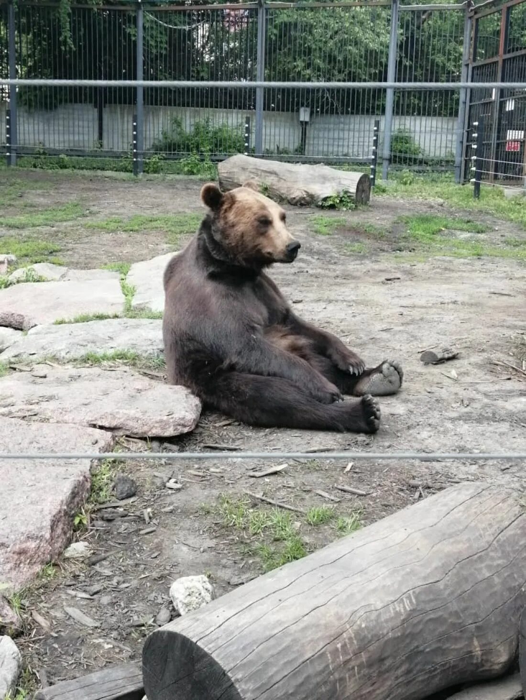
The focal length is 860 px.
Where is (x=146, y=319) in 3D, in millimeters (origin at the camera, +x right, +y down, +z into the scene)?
(-859, -224, 6359)

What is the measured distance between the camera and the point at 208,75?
67.2 ft

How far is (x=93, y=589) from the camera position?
122 inches

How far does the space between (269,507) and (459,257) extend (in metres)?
7.07

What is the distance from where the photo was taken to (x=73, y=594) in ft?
10.1

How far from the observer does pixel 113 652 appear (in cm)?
280

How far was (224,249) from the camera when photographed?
491 cm

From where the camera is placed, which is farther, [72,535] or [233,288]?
[233,288]

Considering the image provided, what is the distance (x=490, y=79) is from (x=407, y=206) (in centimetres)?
552

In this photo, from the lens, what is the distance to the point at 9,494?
133 inches

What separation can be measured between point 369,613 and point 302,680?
0.98 ft

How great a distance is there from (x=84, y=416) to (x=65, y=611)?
1435 mm

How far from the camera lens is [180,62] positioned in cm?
2064

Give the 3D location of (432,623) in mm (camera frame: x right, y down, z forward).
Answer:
(496, 803, 2527)

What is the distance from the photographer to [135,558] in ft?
10.8

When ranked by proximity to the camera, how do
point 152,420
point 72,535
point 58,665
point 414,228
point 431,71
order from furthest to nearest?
point 431,71
point 414,228
point 152,420
point 72,535
point 58,665

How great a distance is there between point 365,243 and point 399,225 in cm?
157

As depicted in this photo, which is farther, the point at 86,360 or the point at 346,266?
the point at 346,266

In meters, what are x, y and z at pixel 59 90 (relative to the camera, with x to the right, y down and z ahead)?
(-4.92, -6.27, 20.78)

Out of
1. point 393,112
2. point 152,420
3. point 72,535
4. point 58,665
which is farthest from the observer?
point 393,112

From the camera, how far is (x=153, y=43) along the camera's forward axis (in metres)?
19.9

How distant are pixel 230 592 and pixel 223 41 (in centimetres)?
1880

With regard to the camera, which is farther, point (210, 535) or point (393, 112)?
point (393, 112)
